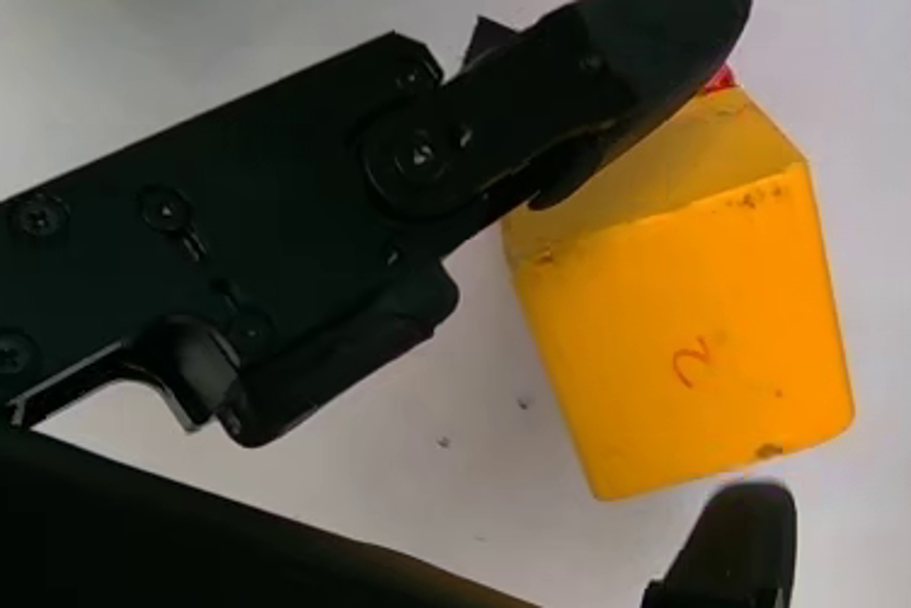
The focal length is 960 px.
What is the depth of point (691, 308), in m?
0.15
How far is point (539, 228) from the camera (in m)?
0.14
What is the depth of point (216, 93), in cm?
22.3
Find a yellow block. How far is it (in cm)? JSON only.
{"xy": [689, 299], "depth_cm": 14.7}
